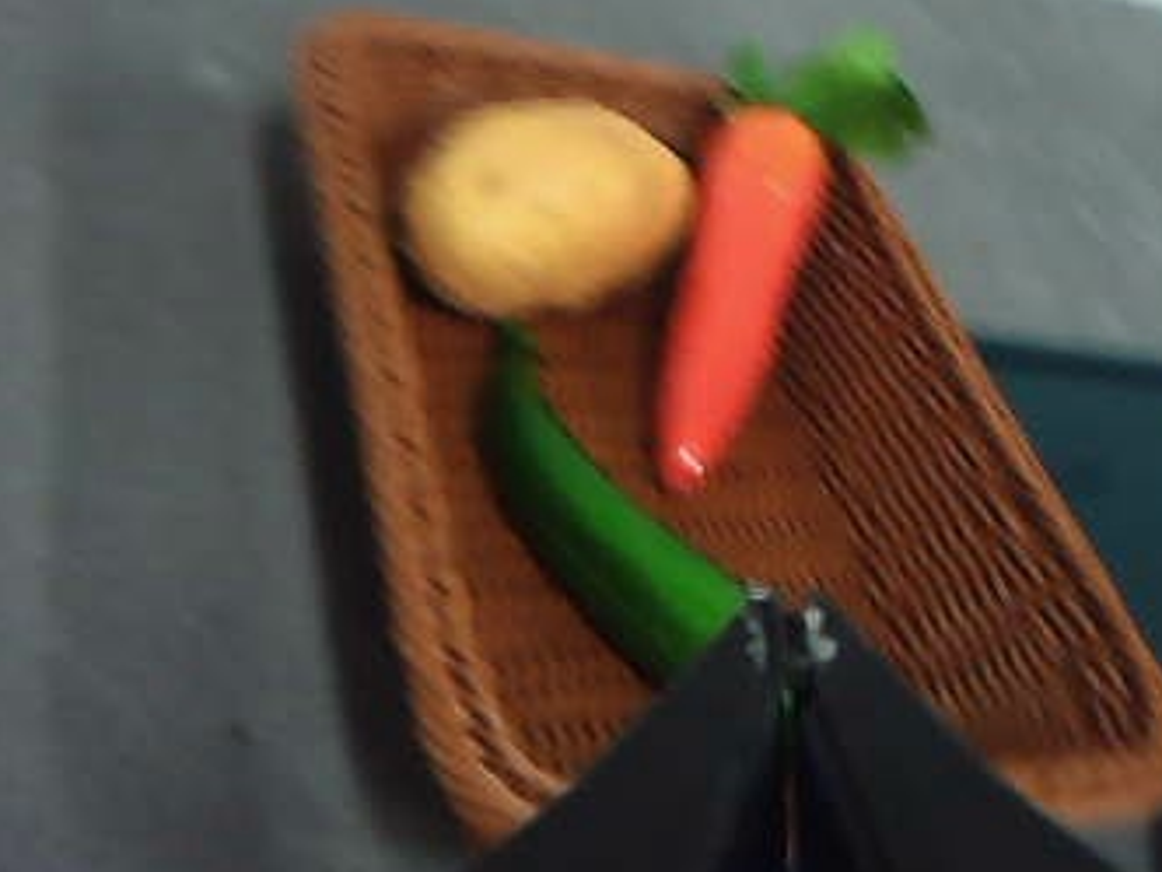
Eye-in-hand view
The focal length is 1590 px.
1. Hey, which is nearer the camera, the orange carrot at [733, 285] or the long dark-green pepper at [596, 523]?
the long dark-green pepper
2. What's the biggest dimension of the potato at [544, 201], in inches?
3.6 in
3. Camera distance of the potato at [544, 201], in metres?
0.456 m
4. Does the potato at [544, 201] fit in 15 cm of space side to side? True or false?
true
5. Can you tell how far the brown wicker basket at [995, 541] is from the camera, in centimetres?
44.3 cm
